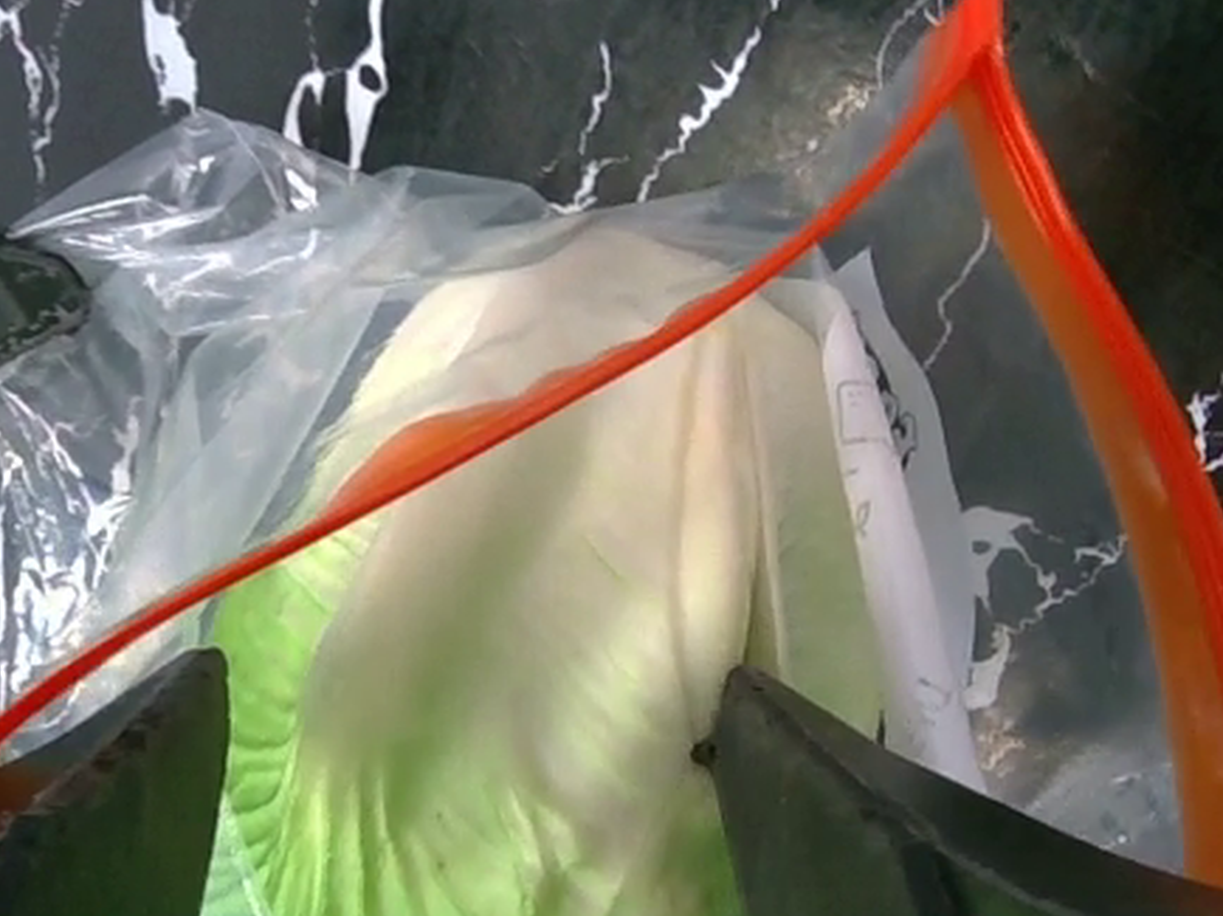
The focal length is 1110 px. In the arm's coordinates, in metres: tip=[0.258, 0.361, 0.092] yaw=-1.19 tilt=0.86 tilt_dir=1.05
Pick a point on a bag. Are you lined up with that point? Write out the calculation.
Bag: at (491, 629)
Where the gripper would land if it went straight down: (460, 685)
Gap right in the picture ≈ 0.007 m
Gap up in the picture ≈ 0.010 m
Picture right, in the arm's axes = (cos(yaw), sin(yaw)) = (cos(-1.19), sin(-1.19)) = (0.372, -0.928)
Picture up, in the arm's axes = (-sin(yaw), cos(yaw)) = (0.928, 0.372)
Move = gap right × picture right + gap up × picture up = 0.007 × (0.372, -0.928) + 0.010 × (0.928, 0.372) = (0.012, -0.003) m
Target = tip + move = (0.258, 0.361) + (0.012, -0.003) = (0.270, 0.358) m
Distance to move = √(0.012² + (-0.003)²) = 0.012 m
Lined up (within 0.02 m)? 0.012 < 0.02, so yes
